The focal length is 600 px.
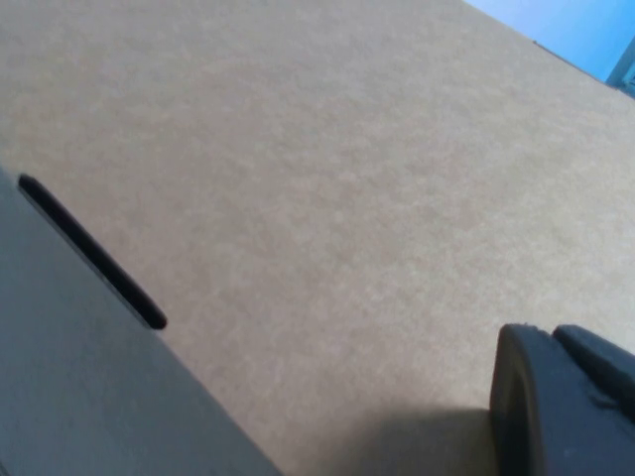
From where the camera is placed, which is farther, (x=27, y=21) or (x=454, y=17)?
(x=454, y=17)

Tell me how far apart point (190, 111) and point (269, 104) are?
27 mm

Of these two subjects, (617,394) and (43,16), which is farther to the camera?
(43,16)

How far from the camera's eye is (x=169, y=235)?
134 millimetres

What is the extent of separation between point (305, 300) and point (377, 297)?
0.71 inches

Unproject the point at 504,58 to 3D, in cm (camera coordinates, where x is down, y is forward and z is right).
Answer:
(-8.4, 27.6, 8.4)

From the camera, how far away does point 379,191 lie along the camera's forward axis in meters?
0.170

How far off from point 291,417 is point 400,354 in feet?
0.100

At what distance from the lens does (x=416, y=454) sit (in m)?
0.110

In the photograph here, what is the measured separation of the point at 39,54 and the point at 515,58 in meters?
0.204

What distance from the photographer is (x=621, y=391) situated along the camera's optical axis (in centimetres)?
9.1

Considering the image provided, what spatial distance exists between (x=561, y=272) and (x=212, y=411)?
0.347 feet

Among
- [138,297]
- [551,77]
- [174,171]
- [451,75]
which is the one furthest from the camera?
[551,77]

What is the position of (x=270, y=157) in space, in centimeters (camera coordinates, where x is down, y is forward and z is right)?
(-2.4, 16.6, -1.4)

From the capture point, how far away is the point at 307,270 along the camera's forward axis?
13.9 cm

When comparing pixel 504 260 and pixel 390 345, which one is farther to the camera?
pixel 504 260

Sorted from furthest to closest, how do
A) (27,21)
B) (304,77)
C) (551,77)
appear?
(551,77) > (304,77) > (27,21)

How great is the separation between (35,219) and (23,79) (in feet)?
0.164

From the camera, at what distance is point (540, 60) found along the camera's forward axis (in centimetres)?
28.7

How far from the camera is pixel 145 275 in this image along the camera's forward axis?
4.84 inches

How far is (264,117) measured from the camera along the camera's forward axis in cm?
18.0

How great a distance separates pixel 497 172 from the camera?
197 millimetres

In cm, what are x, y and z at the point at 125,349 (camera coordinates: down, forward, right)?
(2.1, 12.1, -3.9)
